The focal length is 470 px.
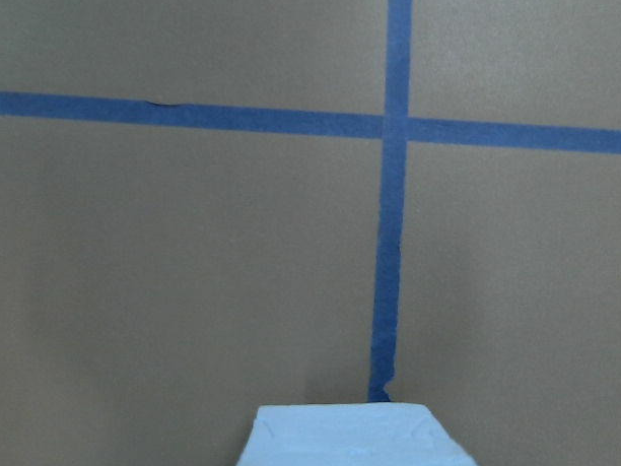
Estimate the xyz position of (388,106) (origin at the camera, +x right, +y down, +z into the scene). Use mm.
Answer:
(32, -52, 193)

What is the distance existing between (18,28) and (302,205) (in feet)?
0.470

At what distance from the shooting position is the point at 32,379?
0.186m

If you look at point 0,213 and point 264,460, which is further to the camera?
point 0,213

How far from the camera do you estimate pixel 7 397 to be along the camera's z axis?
0.185m

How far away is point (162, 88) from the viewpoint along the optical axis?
194 millimetres

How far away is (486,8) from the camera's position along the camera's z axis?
0.641 feet

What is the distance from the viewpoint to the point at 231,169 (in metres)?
0.192

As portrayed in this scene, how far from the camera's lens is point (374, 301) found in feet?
0.612

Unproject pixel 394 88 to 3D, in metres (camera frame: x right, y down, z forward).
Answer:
(0.034, -0.059, 0.193)

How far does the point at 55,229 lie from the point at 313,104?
11.7 cm

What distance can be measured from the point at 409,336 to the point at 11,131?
0.603 ft

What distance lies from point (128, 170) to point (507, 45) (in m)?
0.165

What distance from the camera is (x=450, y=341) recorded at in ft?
0.607

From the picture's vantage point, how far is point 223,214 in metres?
0.190

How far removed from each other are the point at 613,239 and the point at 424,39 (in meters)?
0.111

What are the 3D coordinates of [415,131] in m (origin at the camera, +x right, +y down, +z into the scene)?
(0.043, -0.041, 0.192)

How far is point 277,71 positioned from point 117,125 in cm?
7.0

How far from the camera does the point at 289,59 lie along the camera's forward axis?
0.639 ft
